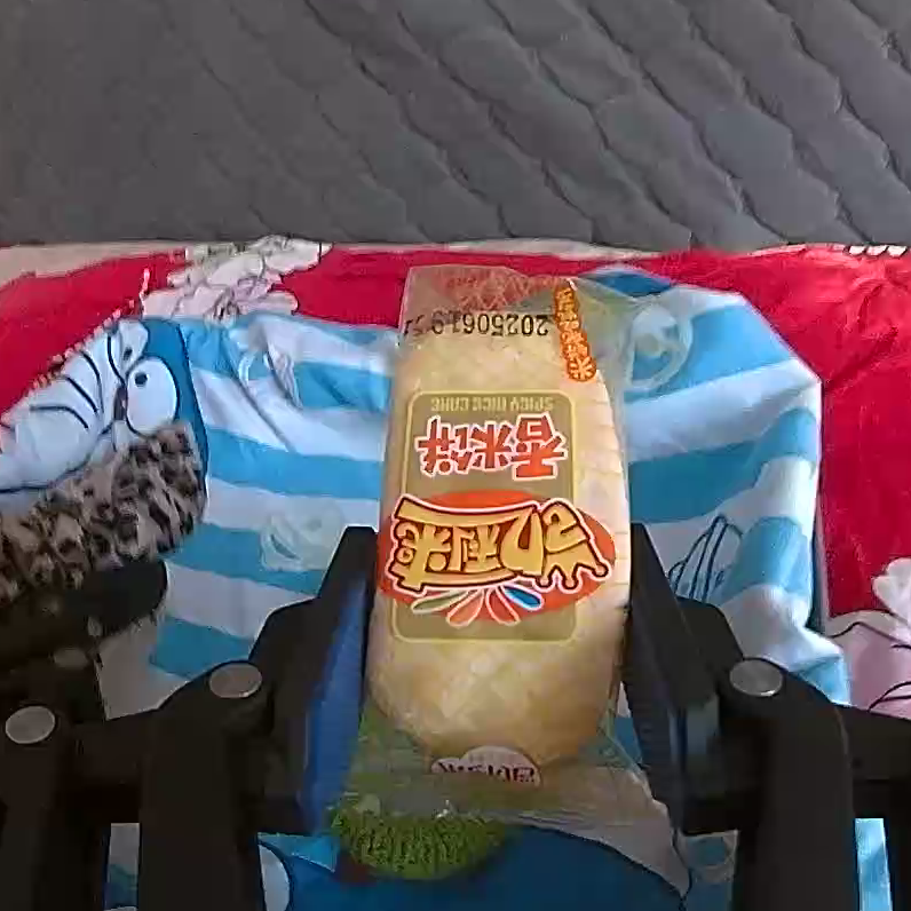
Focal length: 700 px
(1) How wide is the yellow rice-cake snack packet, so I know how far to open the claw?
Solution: My estimate is 3.7 centimetres.
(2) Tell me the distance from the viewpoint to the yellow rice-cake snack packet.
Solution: It's about 9.2 centimetres away.
